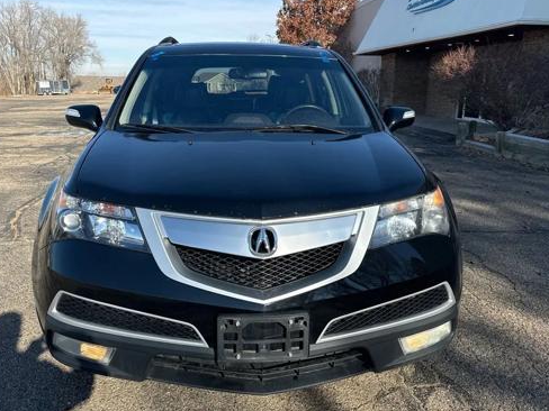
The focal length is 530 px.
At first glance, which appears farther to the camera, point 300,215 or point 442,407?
point 442,407

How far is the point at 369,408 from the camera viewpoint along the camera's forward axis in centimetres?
258

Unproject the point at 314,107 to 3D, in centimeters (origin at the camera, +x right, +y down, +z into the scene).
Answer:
(26, -65, 352)

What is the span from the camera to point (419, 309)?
2.30m

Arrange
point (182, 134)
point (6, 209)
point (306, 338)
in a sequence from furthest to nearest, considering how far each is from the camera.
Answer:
point (6, 209) > point (182, 134) > point (306, 338)

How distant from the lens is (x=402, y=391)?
8.90 feet

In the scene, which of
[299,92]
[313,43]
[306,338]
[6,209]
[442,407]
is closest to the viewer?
[306,338]

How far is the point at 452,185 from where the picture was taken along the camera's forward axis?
7.80 metres

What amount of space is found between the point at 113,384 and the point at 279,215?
4.51ft

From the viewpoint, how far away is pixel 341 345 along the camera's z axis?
2160mm

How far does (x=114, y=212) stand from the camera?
87.5 inches

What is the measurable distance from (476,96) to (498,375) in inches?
420

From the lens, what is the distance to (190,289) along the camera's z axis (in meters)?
2.07

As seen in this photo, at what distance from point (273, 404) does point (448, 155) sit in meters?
9.44

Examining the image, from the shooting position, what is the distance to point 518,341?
3.21 meters

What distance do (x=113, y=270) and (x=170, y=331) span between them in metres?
0.34

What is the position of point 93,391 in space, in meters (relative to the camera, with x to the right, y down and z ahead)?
(-0.91, 0.93, 2.69)

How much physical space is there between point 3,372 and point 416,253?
224 cm

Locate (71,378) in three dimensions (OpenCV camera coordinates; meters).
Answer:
(-1.05, 0.90, 2.78)

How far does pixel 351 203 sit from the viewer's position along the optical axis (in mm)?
2222

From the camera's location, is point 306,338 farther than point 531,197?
No

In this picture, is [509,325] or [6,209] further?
[6,209]

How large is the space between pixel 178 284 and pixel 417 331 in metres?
1.03
